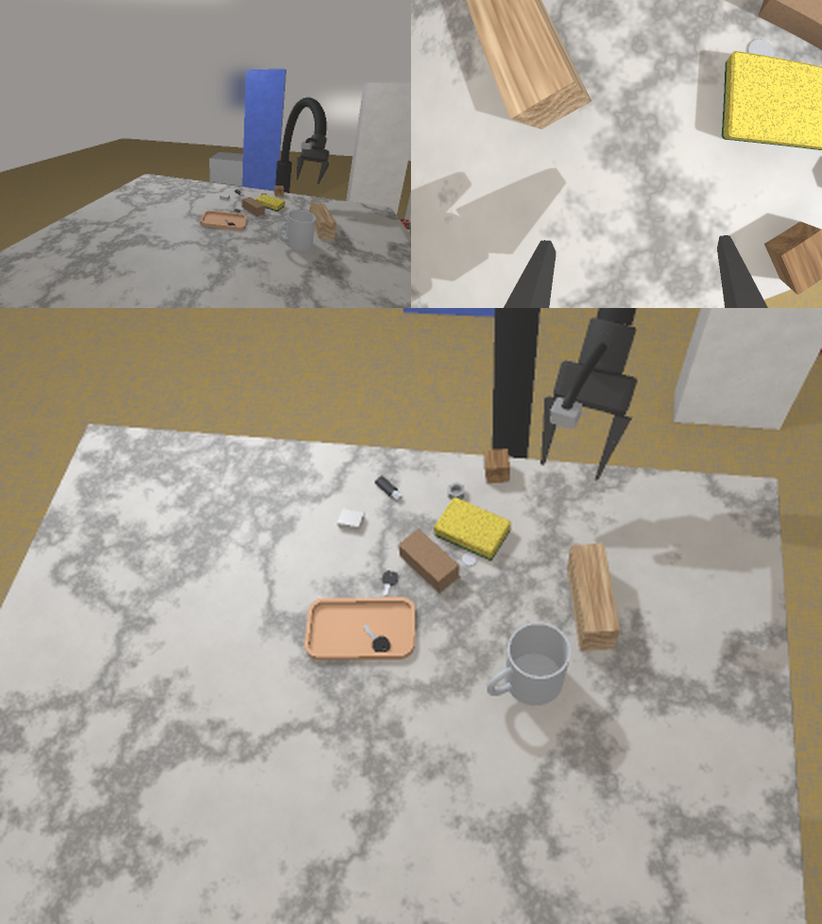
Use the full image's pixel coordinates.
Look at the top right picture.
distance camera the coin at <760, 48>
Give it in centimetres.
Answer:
23.2cm
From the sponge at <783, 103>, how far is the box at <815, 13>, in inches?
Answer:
3.2in
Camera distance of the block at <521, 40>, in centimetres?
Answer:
19.4cm
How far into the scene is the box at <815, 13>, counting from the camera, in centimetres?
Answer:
19.5cm
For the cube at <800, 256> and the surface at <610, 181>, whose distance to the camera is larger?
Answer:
The surface at <610, 181>
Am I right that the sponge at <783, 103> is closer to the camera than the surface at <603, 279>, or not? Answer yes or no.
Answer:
Yes
